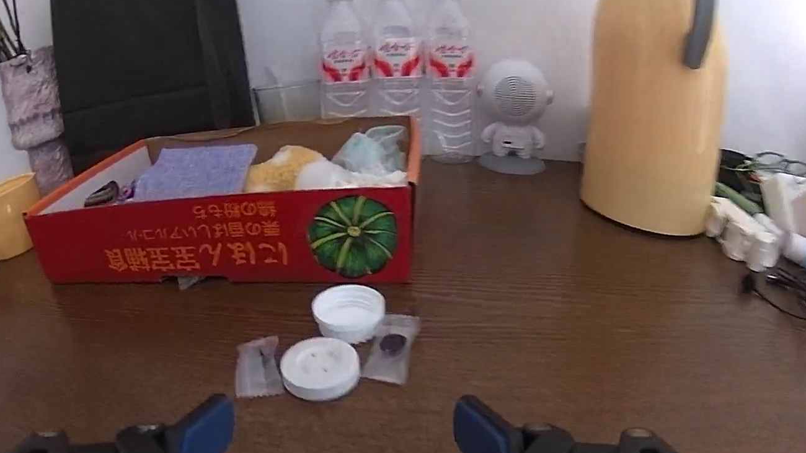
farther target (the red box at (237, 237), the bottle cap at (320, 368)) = red box
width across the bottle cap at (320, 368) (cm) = 4.1
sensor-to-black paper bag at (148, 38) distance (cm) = 45.5
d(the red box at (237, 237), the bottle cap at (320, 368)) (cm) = 12.2
